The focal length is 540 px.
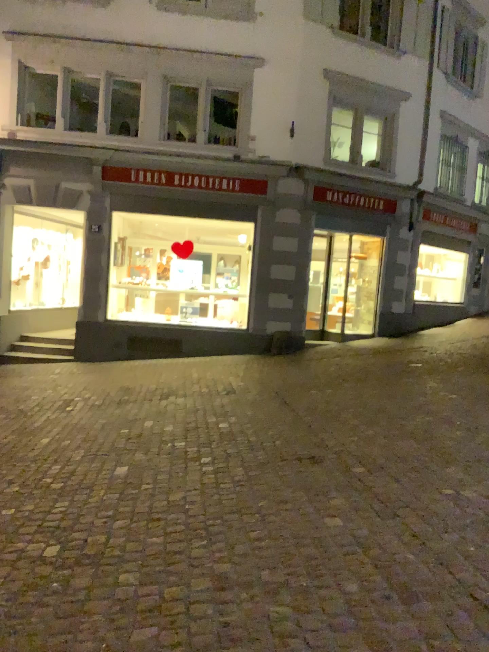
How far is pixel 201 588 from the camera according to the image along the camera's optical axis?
2.34 meters

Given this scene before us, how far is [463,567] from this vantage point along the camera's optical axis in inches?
95.0

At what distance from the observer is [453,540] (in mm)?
2672

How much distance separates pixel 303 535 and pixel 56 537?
4.33 ft

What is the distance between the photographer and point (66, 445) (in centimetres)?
450

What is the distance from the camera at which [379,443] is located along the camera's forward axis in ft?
14.3

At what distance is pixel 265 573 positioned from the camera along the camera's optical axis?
8.03ft

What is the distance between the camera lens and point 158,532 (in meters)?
2.91

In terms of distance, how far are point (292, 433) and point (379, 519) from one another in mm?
1848

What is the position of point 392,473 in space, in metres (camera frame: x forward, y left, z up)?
(3.65, -1.00, -1.04)

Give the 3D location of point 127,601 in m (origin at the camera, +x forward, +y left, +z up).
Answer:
(2.28, 0.49, -1.18)

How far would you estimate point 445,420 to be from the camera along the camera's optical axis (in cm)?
496

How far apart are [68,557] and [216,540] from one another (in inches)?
28.9

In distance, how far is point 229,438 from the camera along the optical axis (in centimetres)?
466

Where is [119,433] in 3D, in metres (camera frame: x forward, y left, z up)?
(4.82, 1.10, -1.01)
